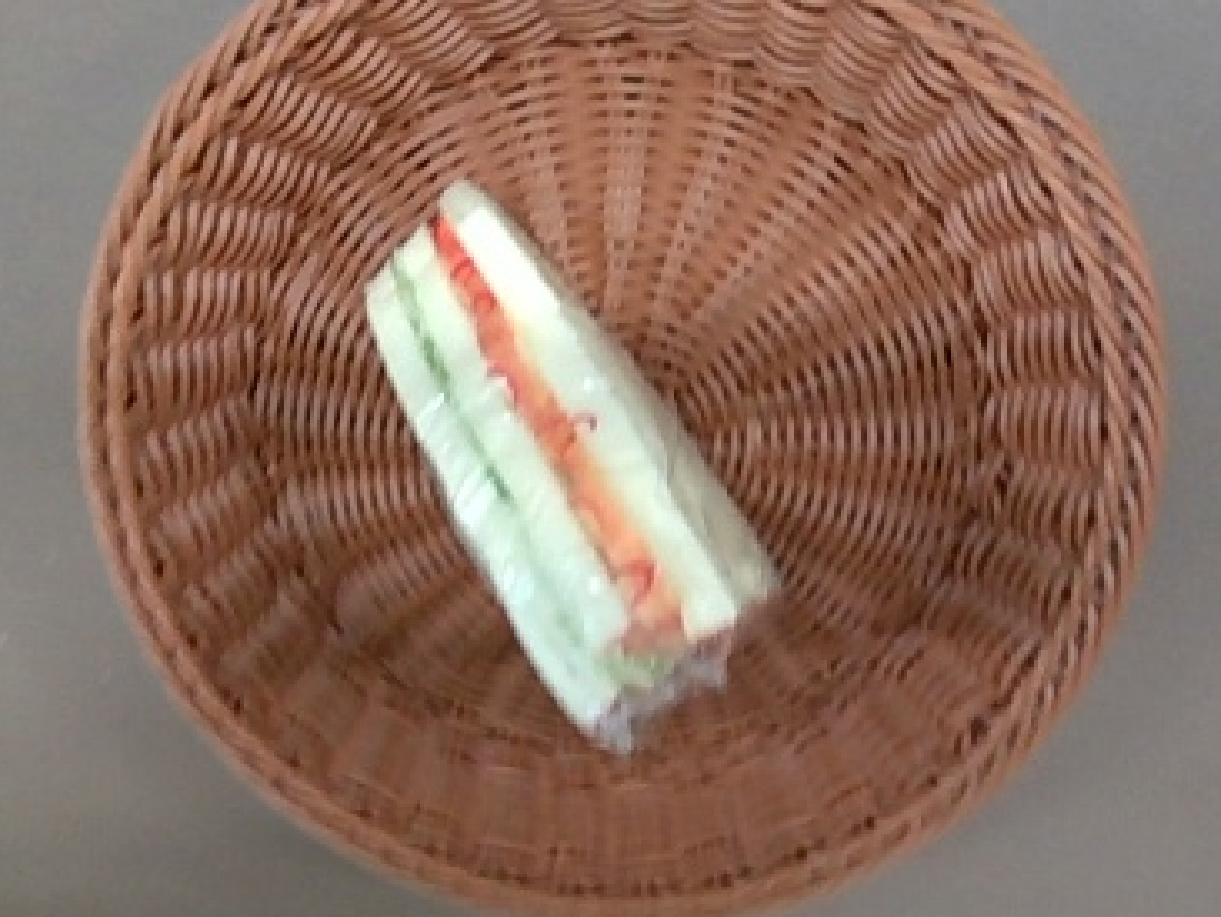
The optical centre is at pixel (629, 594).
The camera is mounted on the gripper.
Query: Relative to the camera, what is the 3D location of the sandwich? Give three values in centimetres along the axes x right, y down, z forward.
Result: (-1.6, -2.3, 30.5)
